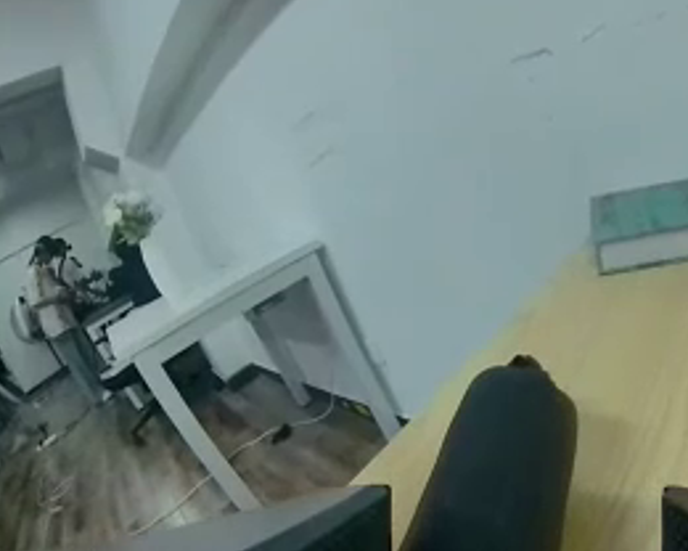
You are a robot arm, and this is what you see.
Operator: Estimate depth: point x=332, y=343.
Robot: Maybe 1.62 metres.
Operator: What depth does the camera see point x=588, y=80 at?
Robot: Approximately 0.44 metres.
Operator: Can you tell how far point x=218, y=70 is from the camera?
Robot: Its depth is about 1.34 metres.
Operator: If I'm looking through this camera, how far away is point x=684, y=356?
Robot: Its depth is about 0.18 metres.
